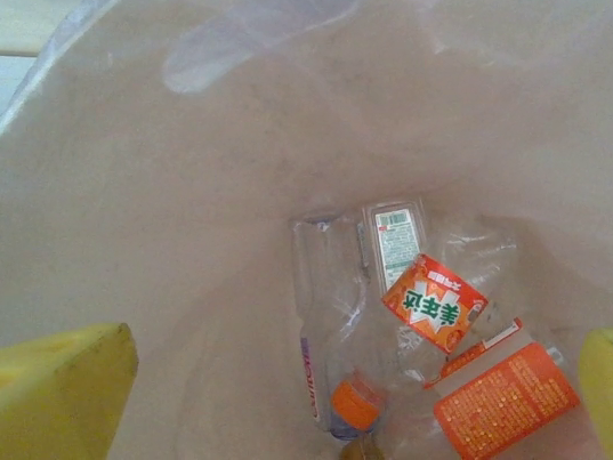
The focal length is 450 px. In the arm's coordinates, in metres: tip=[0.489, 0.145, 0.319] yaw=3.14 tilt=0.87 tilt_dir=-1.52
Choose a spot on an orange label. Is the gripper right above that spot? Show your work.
Orange label: pixel (525, 392)
Where the gripper would land: (373, 365)
Error right in the picture ≈ 0.085 m
Error up in the picture ≈ -0.014 m
Picture right, in the arm's axes = (cos(yaw), sin(yaw)) = (cos(3.14), sin(3.14)) = (-1.000, 0.002)
Picture up, in the arm's axes = (-sin(yaw), cos(yaw)) = (-0.002, -1.000)
Move = error right × picture right + error up × picture up = 0.085 × (-1.000, 0.002) + (-0.014) × (-0.002, -1.000) = (-0.085, 0.014) m
Goal = tip + move = (0.489, 0.145) + (-0.085, 0.014) = (0.404, 0.159) m
Distance to move = √((-0.085)² + 0.014²) = 0.086 m
Lined up (within 0.02 m)? 0.086 ≥ 0.02, so no
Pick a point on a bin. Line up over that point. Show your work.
Bin: pixel (276, 66)
Where the gripper would land: (373, 365)
Error right in the picture ≈ -0.039 m
Error up in the picture ≈ 0.121 m
Picture right, in the arm's axes = (cos(yaw), sin(yaw)) = (cos(3.14), sin(3.14)) = (-1.000, 0.002)
Picture up, in the arm's axes = (-sin(yaw), cos(yaw)) = (-0.002, -1.000)
Move = error right × picture right + error up × picture up = -0.039 × (-1.000, 0.002) + 0.121 × (-0.002, -1.000) = (0.039, -0.121) m
Goal = tip + move = (0.489, 0.145) + (0.039, -0.121) = (0.528, 0.024) m
Distance to move = √(0.039² + (-0.121)²) = 0.127 m
Lined up before moving (within 0.02 m)? 0.127 ≥ 0.02, so no
